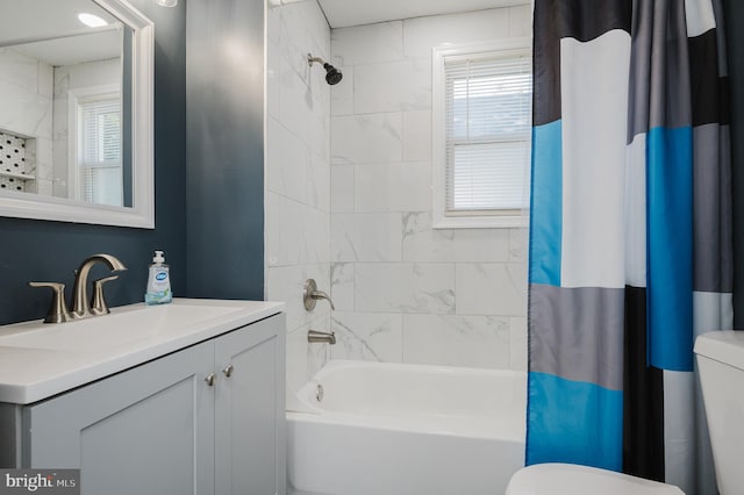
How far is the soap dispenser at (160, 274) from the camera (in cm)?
133.4
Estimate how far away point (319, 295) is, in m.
2.000
